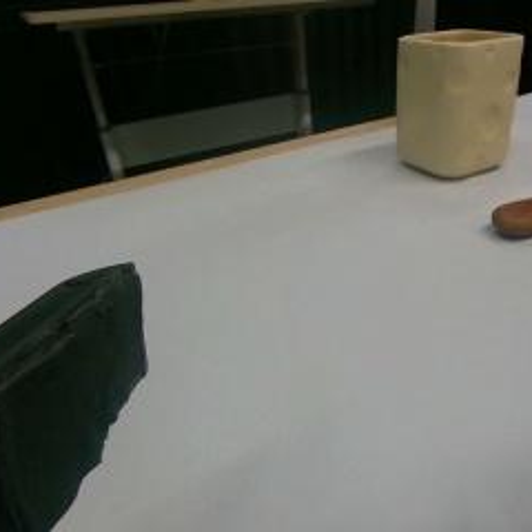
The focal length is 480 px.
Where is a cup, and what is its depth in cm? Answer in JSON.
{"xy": [457, 63], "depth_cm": 36.6}
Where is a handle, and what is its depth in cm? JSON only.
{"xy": [528, 216], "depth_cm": 32.1}
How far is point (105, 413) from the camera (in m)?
0.078
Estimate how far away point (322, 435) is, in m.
0.191
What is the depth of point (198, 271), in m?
0.307
